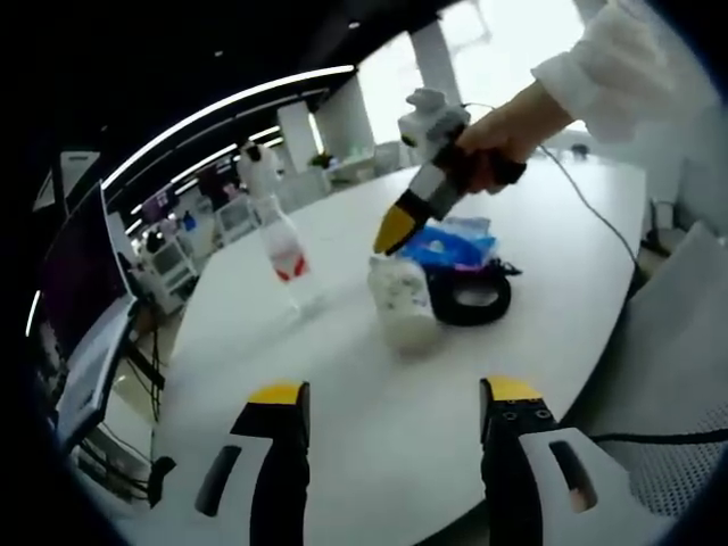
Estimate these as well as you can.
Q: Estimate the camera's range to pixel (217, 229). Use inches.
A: 84.5 in
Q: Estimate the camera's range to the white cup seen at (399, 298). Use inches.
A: 9.3 in
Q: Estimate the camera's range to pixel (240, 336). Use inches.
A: 13.5 in
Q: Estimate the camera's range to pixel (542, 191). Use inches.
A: 22.2 in
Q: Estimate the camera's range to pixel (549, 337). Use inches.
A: 8.2 in
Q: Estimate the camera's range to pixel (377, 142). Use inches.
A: 157.4 in
